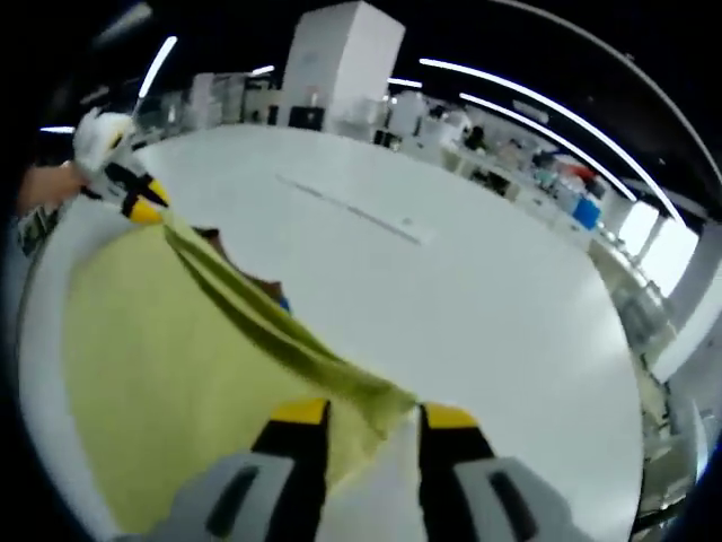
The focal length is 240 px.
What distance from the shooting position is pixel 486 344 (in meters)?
0.18

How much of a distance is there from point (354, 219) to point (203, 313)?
216 mm

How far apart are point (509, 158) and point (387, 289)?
206.74 inches

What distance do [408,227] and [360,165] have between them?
314mm

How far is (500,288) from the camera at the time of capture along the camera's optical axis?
0.25m

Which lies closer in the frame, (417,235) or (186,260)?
(186,260)

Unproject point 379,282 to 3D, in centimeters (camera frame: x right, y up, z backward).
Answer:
(1.0, 0.7, -21.5)

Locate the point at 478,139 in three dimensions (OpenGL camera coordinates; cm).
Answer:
(213.2, 292.9, -356.4)

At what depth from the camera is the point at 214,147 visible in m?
0.55

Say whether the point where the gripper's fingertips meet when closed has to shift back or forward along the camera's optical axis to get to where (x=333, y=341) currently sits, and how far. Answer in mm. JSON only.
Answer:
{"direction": "forward", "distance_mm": 31}

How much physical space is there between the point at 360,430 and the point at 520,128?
6.20 metres

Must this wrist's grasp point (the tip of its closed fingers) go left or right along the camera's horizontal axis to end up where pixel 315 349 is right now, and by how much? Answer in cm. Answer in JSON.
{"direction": "left", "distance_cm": 4.2}

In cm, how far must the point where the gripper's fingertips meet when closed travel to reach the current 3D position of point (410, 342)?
5.0

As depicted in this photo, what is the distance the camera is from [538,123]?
3.48 meters

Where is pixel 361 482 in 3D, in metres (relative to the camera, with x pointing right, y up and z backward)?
(-0.004, -0.101, -0.094)

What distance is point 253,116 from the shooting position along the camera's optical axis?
373.1cm

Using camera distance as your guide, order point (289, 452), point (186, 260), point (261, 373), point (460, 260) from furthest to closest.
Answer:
point (460, 260) > point (186, 260) > point (261, 373) > point (289, 452)

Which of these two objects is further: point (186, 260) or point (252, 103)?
point (252, 103)

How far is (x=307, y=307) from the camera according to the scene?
17.6 centimetres

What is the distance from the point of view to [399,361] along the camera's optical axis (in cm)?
15.7

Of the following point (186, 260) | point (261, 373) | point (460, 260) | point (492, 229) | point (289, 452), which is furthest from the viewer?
point (492, 229)

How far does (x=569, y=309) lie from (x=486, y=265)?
15.6 centimetres

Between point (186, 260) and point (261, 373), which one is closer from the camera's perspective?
point (261, 373)

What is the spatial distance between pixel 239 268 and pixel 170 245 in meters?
0.09

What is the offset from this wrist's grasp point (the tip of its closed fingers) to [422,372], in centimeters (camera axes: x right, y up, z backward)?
(2.6, -0.1, -2.7)

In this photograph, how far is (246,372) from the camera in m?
0.11

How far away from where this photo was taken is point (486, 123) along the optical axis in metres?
3.88
